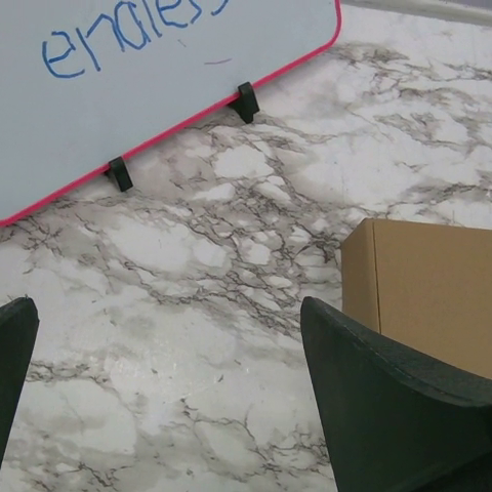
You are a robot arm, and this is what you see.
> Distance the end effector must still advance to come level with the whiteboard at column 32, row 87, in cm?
roughly 25 centimetres
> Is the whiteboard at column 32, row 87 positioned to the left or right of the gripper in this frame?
left
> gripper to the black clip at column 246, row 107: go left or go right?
right
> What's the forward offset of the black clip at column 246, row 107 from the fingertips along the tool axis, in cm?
roughly 32 centimetres
